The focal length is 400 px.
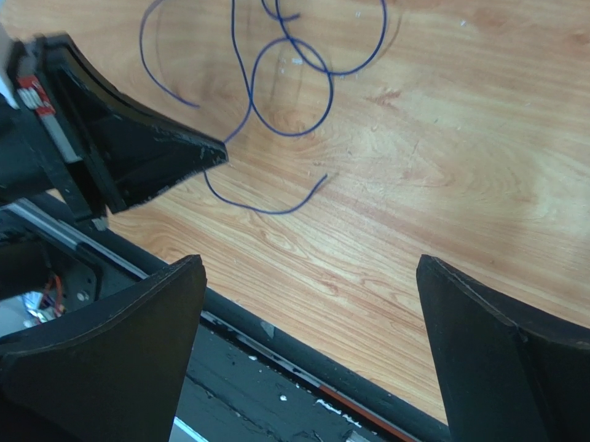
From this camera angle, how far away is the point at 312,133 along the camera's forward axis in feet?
0.970

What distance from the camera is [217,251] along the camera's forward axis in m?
0.362

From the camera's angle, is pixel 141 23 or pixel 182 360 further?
pixel 141 23

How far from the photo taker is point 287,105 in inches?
11.89

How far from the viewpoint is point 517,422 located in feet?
0.245

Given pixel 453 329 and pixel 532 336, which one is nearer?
pixel 532 336

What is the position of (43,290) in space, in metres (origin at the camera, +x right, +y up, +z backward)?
(-0.294, -0.081, -0.474)

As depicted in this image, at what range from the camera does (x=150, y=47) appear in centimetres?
36.2

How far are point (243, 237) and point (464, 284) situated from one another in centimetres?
25.6

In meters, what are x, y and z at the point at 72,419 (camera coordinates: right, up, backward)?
(-0.039, -0.035, -0.071)

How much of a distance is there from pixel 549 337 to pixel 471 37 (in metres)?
0.219

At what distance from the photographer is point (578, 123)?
21.3 cm

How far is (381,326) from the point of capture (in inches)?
11.55

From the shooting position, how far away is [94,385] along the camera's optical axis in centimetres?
7.7

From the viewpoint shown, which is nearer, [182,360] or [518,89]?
[182,360]

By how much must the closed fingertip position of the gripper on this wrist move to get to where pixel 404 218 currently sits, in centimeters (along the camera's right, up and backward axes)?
(7.0, 1.8, -12.2)

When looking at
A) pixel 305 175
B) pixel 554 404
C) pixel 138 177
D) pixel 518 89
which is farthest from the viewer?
pixel 305 175

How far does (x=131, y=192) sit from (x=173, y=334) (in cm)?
17.2

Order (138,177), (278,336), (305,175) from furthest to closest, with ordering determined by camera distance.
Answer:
(278,336) > (305,175) > (138,177)

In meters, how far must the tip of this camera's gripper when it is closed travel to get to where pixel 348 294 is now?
0.163

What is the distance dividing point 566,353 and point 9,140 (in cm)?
25.7

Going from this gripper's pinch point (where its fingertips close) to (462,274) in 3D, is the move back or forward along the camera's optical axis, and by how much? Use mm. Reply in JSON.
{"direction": "back", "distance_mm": 32}

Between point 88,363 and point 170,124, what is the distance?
215 mm

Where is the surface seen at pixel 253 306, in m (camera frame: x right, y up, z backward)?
(-0.036, -0.075, -0.352)

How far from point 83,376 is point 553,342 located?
3.25 inches

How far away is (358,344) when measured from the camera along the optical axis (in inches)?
12.04

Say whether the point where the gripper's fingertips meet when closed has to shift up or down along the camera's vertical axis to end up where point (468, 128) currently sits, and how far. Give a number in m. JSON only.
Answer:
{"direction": "up", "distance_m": 0.074}
